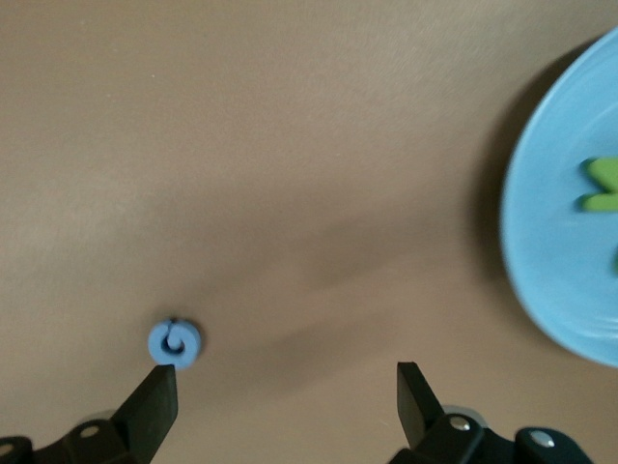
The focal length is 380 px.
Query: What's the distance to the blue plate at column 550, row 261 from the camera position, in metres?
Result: 0.217
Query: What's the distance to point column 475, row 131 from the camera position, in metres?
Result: 0.209
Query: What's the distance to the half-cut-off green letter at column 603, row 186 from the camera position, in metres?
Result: 0.211
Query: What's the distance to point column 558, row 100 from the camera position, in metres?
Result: 0.195
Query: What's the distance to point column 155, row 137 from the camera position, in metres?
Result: 0.213
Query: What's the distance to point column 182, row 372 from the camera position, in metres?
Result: 0.247
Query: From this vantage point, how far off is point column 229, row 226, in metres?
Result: 0.224
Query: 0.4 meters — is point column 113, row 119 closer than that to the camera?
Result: Yes
